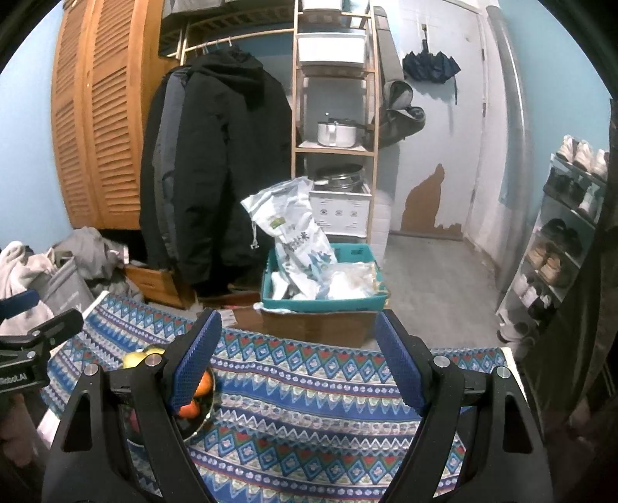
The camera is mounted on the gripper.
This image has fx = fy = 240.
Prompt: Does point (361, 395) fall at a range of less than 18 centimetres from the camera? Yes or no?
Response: no

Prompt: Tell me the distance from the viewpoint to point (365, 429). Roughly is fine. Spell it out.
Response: thirty-two centimetres

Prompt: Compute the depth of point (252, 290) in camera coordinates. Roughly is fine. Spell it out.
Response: ninety-nine centimetres

